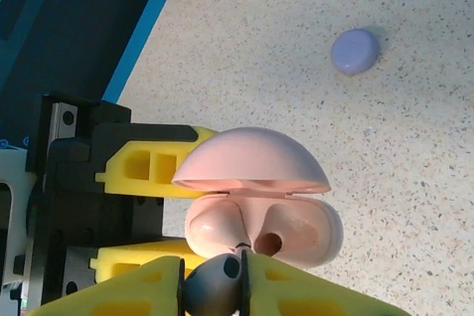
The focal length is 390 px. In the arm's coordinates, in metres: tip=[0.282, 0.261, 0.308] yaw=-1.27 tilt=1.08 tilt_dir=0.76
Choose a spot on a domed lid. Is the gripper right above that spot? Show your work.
Domed lid: at (243, 157)
Spot straight below the gripper: (459, 301)
Offset right in the image ≈ 0.007 m, ignoring height (the point only appears left of the landing spot because of the viewpoint)
Offset up in the image ≈ 0.031 m
Image right, in the arm's axes = (cos(yaw), sin(yaw)) = (cos(-1.27), sin(-1.27)) = (0.296, -0.955)
Image up, in the arm's axes = (-sin(yaw), cos(yaw)) = (0.955, 0.296)
Move = offset right × image right + offset up × image up = 0.007 × (0.296, -0.955) + 0.031 × (0.955, 0.296) = (0.032, 0.002) m
New position = tip + move = (0.282, 0.261) + (0.032, 0.002) = (0.314, 0.263) m
Distance to move = √(0.032² + 0.002²) = 0.032 m
Lined up (within 0.02 m)? 0.032 ≥ 0.02, so no
